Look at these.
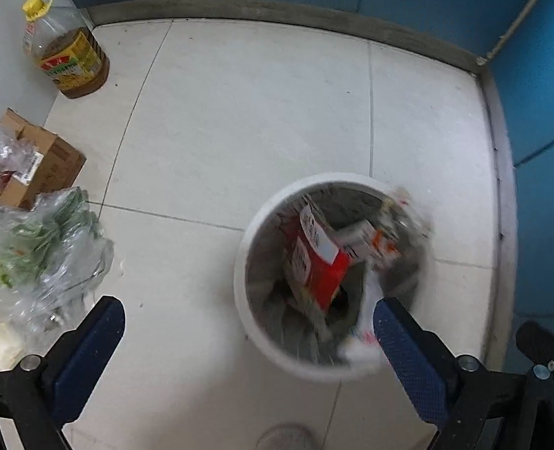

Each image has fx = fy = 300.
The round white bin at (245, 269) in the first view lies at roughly 0.348 metres from the camera.
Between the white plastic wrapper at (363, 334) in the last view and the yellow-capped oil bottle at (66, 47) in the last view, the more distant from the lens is the yellow-capped oil bottle.
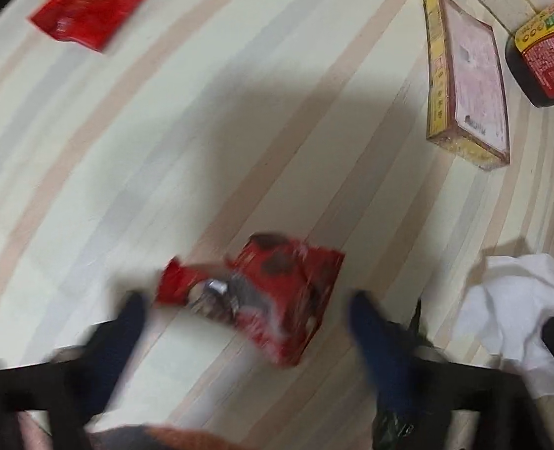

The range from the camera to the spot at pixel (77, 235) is 0.135 metres.
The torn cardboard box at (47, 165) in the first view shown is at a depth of 0.490 metres.
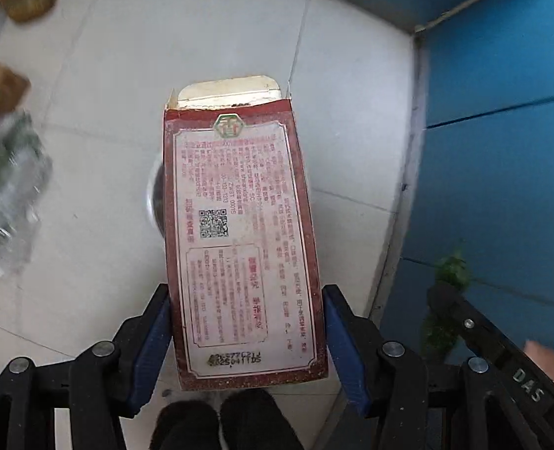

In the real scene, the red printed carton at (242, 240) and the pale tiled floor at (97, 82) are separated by 0.698 metres, point to point.
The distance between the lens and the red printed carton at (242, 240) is 0.115 metres.
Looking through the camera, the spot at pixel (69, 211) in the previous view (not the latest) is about 0.134 metres away.
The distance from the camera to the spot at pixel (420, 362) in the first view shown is 0.080 metres.
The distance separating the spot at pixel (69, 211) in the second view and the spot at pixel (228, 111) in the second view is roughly 0.103 metres.
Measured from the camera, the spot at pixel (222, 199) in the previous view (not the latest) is 0.150 metres away.
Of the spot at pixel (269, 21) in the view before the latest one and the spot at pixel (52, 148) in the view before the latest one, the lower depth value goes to the spot at pixel (52, 148) in the view before the latest one.
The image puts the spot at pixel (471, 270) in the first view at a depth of 0.602 metres.
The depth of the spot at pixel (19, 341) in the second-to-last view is 0.123 metres.
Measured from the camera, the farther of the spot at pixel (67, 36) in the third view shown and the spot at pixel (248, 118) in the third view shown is the spot at pixel (67, 36) in the third view shown.
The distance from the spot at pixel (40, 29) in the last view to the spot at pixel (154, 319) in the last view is 0.904 metres.
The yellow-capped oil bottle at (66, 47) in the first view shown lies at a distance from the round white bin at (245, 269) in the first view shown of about 0.666 metres.
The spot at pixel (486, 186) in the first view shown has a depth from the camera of 0.640 metres.
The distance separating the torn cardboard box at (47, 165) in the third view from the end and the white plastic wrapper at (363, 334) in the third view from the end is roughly 0.667 metres.
